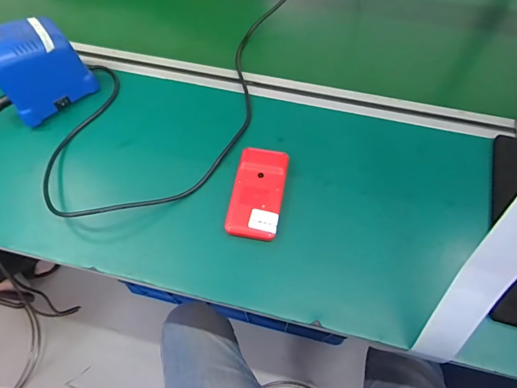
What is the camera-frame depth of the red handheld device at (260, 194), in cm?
49.0
